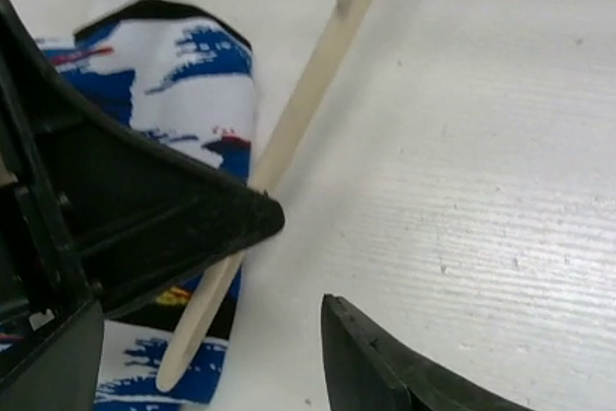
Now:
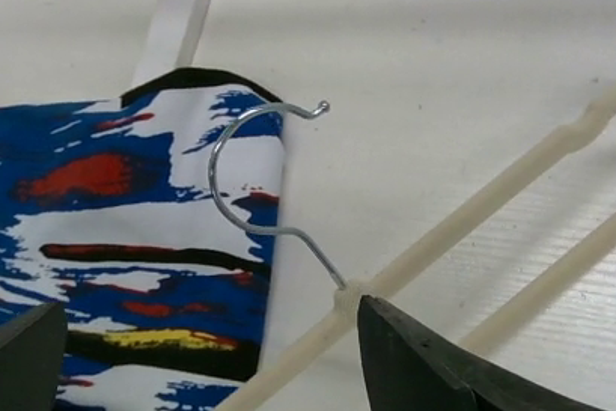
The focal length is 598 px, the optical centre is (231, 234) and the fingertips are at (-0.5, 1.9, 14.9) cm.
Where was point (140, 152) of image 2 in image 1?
[98, 91]
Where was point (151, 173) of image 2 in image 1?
[110, 115]
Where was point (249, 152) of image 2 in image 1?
[219, 92]
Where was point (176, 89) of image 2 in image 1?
[140, 20]
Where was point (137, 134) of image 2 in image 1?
[95, 71]
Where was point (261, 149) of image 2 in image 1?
[232, 89]
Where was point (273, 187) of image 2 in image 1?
[245, 131]
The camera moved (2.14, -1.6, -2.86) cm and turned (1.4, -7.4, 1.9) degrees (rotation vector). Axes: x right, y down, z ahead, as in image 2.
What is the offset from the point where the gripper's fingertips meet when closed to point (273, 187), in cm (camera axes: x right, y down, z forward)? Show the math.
In image 1: (245, 131)
Lens distortion: small
Corrected for the turn = (245, 131) rotated by (-1.4, 7.4, -1.9) degrees = (319, 143)
Parallax in x = 319 - 273 = 46 px
Pixels from centre = 319 - 231 = 88 px
Depth = (focal length * move right - pixels from centre * move ahead) / parallax = (598 * 2.14 - 88 * (-2.86)) / 46 = (1279.72 - (-251.68)) / 46 = 1531.4 / 46 = 33.3 cm
Right of the camera = (x - centre x) * depth / focal length = (273 - 231) * 33.3 / 598 = 2.3 cm
Down from the camera = (y - centre y) * depth / focal length = (187 - 234) * 33.3 / 598 = -2.6 cm
Offset = (right, down, depth) - fingertips = (2.3, -2.6, 33.3) - (-0.5, 1.9, 14.9) = (2.8, -4.5, 18.4) cm
If I closed now, would that point be between the fingertips? no
